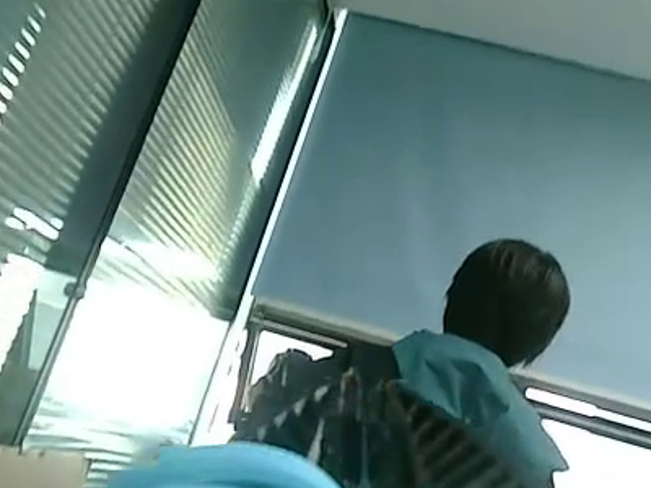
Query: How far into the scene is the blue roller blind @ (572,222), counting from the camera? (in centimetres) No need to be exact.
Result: approximately 209 centimetres
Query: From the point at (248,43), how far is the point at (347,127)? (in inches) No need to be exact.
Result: approximately 21 inches
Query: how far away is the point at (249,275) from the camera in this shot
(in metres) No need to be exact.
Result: approximately 2.19 metres
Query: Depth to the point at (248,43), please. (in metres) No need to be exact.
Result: approximately 1.80 metres
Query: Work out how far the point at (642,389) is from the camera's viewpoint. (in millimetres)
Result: approximately 1964 millimetres
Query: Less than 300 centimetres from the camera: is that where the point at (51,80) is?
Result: yes
